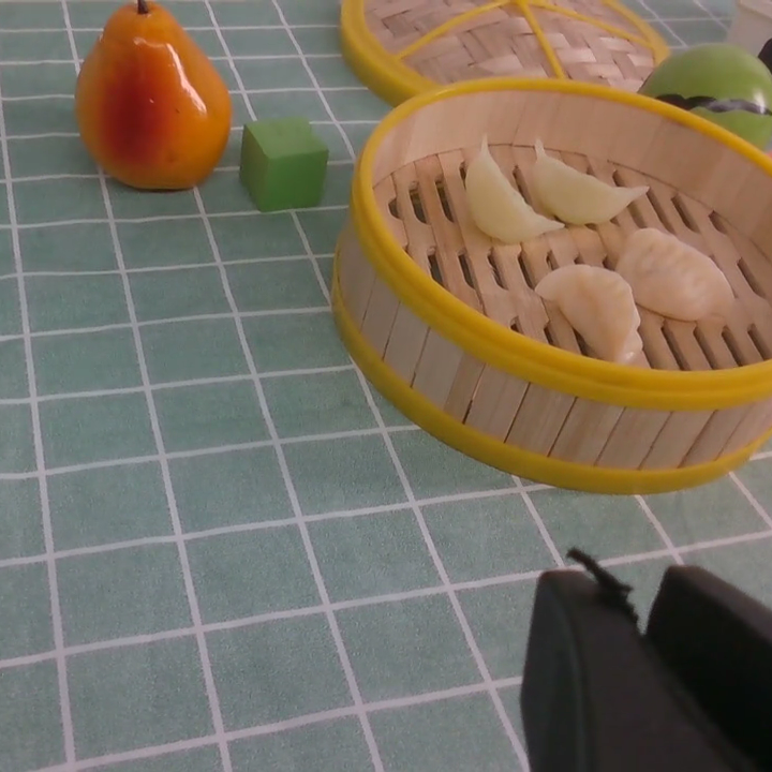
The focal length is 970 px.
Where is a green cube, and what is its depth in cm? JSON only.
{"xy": [281, 146], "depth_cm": 49.6}
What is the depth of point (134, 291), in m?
0.457
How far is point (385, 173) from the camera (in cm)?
48.1
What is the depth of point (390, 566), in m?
0.364
